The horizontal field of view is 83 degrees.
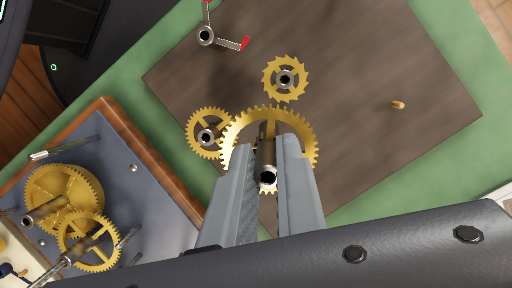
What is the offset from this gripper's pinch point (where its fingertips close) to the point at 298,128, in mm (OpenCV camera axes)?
(16, -14, -5)

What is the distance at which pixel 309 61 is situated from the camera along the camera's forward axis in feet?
0.851

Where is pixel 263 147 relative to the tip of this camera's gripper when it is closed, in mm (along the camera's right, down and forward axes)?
(-3, -4, -5)

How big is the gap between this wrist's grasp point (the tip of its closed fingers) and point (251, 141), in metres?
0.126

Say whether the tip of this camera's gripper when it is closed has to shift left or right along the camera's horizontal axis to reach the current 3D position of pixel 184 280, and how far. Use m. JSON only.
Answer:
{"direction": "left", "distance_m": 0.022}

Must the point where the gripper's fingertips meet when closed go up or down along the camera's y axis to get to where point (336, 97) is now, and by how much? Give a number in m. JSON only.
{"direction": "up", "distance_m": 0.048}

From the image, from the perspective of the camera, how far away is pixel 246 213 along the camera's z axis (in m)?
0.108

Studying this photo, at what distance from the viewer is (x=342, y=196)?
0.283 meters

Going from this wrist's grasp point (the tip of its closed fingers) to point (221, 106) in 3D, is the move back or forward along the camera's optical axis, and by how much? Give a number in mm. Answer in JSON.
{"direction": "forward", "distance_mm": 121}

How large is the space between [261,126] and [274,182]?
2.03 inches

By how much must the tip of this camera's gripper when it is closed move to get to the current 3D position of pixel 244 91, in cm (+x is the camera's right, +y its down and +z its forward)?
(-1.7, -5.5, 11.6)

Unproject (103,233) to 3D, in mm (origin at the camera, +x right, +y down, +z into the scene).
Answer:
(-152, 89, 290)

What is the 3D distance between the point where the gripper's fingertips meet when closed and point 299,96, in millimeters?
126

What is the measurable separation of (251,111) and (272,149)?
0.073ft

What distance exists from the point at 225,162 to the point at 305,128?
0.048m

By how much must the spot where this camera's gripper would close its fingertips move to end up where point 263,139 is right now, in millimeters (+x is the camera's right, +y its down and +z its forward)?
(-2, -8, 4)

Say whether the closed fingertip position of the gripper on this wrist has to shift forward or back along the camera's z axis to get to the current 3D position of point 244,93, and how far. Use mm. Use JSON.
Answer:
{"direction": "forward", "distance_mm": 116}

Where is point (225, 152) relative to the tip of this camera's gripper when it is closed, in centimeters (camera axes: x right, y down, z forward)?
(-2.3, -0.1, 0.4)

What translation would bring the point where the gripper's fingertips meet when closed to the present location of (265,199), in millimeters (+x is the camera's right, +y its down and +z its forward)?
(3, 50, 137)

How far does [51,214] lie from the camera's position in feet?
0.861
